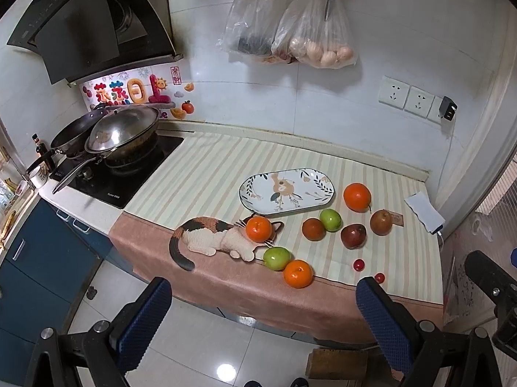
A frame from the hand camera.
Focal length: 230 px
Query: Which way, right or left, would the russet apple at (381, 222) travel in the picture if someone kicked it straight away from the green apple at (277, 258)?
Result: right
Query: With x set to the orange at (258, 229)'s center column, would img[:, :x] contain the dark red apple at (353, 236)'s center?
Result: no
